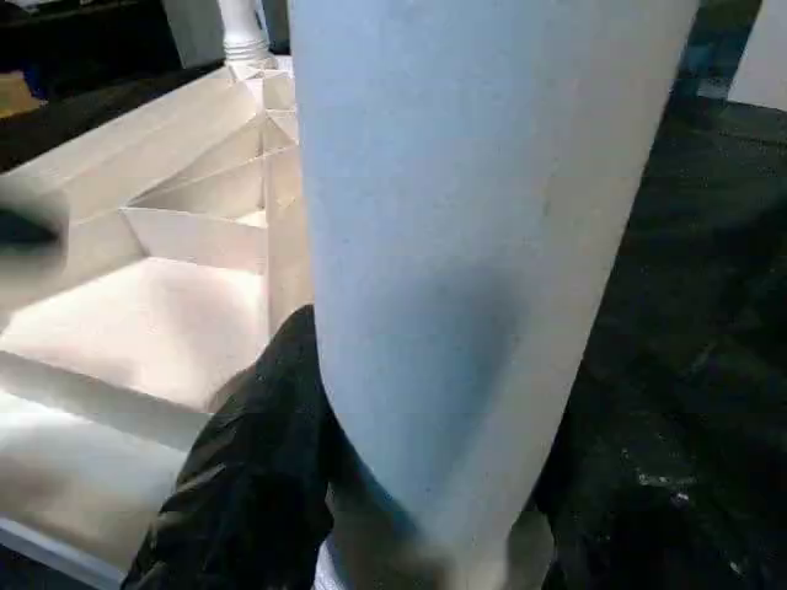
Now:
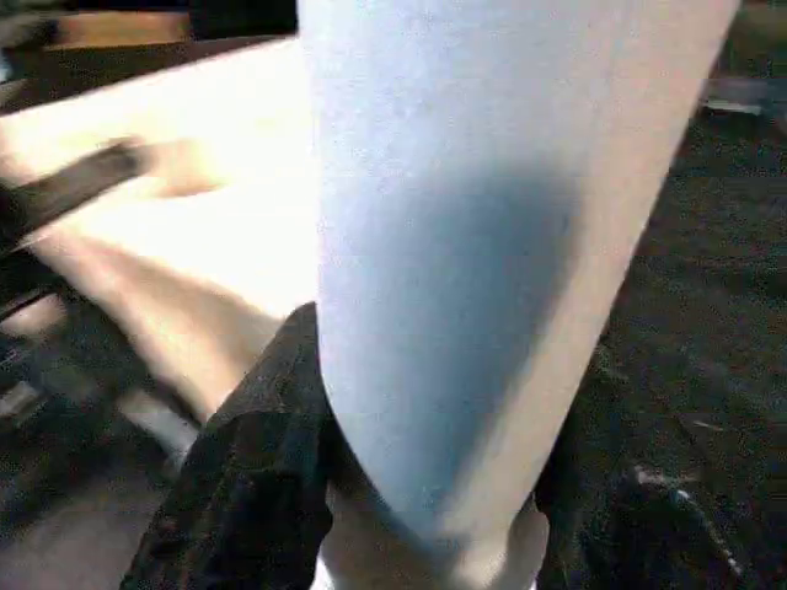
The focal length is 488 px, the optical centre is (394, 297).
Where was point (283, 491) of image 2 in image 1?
on the gripper
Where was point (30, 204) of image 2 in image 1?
out of view
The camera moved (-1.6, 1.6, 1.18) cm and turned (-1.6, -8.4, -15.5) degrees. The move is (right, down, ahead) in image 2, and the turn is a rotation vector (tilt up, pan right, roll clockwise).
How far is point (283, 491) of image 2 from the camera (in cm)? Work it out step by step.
Same point in image 1: it moves with the camera, so can't triangulate
Depth by eye ~ 6.4 cm
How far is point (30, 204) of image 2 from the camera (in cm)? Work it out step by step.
Same point in image 1: out of view, so can't triangulate
Depth by eye ~ 18.2 cm
